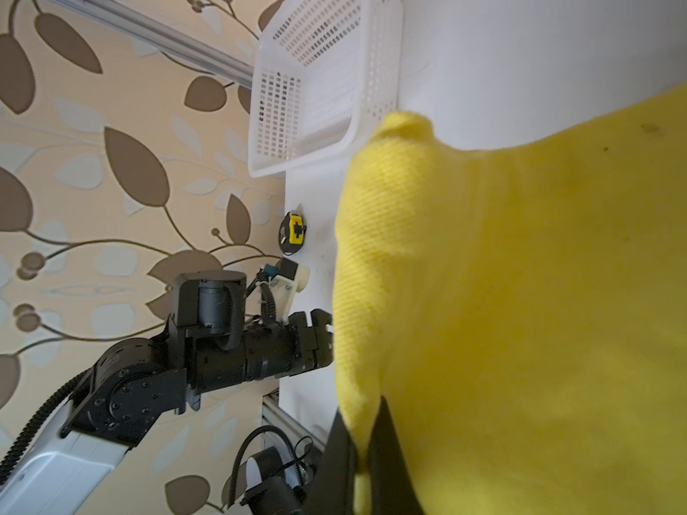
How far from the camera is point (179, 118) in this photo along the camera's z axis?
63.0 centimetres

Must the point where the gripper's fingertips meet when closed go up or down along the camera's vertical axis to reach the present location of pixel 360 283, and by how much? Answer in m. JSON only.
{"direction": "up", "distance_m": 0.042}

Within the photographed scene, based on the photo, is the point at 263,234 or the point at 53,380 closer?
the point at 53,380

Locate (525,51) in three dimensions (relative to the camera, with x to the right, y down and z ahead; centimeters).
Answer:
(18.6, -19.7, 27.8)

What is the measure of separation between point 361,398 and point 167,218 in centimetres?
66.5

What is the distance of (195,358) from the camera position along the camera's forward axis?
30.7 cm

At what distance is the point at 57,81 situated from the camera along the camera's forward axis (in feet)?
1.708

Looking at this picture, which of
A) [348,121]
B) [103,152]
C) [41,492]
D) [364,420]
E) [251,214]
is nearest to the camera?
[364,420]

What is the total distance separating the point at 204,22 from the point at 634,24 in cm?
66.3

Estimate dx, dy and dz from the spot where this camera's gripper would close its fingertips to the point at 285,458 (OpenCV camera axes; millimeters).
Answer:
(-125, 350, 534)

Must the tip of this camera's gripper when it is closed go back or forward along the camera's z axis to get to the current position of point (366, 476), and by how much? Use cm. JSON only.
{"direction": "back", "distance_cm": 2.4}

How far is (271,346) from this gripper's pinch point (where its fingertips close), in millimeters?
281

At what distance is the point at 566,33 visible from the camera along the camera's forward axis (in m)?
0.249

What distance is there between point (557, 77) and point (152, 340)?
476 millimetres

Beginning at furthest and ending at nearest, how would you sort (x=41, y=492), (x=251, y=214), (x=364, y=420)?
(x=251, y=214) > (x=41, y=492) > (x=364, y=420)

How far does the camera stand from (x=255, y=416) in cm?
73.9

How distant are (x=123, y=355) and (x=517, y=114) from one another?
0.445 m

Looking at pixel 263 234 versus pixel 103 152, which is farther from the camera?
pixel 263 234

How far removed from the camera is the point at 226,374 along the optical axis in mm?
323

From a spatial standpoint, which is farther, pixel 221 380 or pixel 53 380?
pixel 53 380

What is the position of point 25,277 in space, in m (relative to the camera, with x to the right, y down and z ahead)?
(-0.511, 0.030, 0.503)

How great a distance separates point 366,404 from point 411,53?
453 millimetres

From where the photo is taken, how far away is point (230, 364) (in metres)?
0.326

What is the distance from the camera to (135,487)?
59.1cm

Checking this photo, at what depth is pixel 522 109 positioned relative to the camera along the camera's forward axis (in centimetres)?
27.9

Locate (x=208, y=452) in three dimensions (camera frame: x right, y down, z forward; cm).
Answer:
(-29.7, 40.5, 67.1)

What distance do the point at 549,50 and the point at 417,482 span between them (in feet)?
1.150
